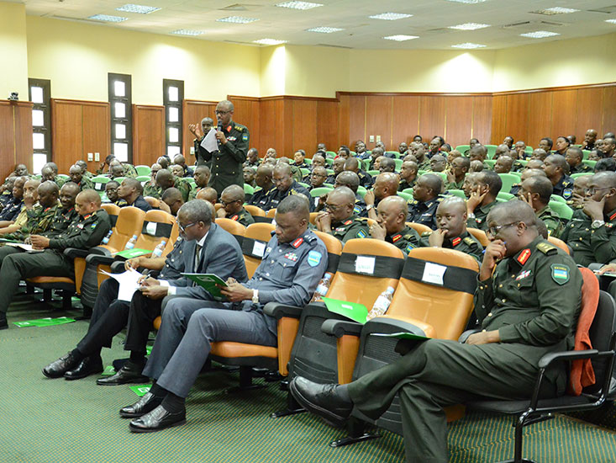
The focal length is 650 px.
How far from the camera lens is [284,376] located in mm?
3868

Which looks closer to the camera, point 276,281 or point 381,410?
point 381,410

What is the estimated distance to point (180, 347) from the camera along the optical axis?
10.4ft

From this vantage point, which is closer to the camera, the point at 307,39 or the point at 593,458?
the point at 593,458

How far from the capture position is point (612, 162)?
800cm

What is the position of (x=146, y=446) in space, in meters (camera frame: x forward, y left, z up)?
(2.98, 0.74, -0.99)

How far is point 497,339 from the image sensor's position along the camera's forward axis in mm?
2616

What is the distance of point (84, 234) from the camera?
528 centimetres

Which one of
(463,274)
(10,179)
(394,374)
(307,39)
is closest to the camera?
(394,374)

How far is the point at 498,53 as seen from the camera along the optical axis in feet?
56.3

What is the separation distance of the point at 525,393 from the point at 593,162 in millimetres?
8106

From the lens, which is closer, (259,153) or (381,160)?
(381,160)

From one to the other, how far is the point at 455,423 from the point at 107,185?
5318 millimetres

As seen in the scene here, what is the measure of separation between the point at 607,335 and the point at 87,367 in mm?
2914

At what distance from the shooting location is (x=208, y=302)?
354 centimetres

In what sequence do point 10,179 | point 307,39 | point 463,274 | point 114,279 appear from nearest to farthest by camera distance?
point 463,274 → point 114,279 → point 10,179 → point 307,39

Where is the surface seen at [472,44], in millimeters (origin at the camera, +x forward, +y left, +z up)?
(16182, -4093, 4647)

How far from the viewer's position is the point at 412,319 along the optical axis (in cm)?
289

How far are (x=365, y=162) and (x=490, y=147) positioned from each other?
4290 mm

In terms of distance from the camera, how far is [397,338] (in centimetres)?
271

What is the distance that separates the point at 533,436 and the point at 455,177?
488cm

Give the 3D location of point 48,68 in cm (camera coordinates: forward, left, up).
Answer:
(1374, 553, 346)

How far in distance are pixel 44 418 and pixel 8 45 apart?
1105 cm
